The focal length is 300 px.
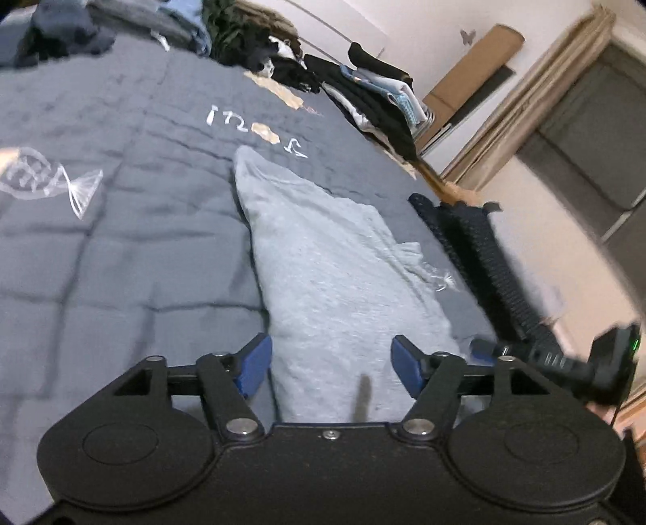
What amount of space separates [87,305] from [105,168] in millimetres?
132

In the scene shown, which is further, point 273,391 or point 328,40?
point 328,40

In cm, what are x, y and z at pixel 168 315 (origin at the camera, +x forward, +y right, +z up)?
(16.2, -9.8, -3.0)

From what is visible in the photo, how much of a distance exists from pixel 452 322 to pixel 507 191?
1436 millimetres

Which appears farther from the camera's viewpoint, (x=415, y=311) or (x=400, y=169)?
(x=400, y=169)

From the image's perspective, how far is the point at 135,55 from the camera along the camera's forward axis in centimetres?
35.5

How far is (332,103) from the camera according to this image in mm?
1054

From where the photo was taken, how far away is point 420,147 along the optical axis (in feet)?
6.28

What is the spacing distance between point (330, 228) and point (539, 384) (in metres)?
0.26

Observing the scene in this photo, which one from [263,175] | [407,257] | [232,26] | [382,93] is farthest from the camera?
[382,93]

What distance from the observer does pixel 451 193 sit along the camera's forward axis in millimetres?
1414

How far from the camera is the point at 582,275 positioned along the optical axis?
3.773 ft

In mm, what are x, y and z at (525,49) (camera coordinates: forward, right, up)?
(1318, 1307, 1468)

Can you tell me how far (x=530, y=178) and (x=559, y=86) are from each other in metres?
0.62

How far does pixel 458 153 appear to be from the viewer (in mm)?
1655

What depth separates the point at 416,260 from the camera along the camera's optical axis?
37.4 centimetres

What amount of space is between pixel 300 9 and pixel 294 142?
1.35 meters

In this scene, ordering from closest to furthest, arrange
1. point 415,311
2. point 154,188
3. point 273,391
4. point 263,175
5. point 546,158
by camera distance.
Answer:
point 273,391 < point 154,188 < point 415,311 < point 263,175 < point 546,158

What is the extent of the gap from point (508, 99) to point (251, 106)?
1587 millimetres

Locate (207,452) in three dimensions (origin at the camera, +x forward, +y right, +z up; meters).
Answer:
(0.049, -0.025, -0.037)

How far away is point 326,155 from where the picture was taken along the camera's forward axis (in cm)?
56.6

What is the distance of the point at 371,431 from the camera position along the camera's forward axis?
0.06m

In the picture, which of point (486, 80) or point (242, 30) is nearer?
point (242, 30)
